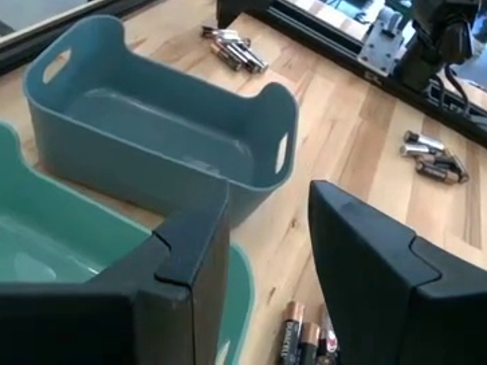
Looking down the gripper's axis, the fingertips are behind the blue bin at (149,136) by 28.6 cm.
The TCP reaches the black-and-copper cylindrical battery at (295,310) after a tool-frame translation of 3.7 cm right, 18.2 cm down and 15.9 cm forward.
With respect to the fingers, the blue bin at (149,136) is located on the left.
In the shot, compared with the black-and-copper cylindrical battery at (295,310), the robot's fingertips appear higher.
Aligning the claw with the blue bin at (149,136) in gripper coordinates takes 8.9 cm left and 9.2 cm down.
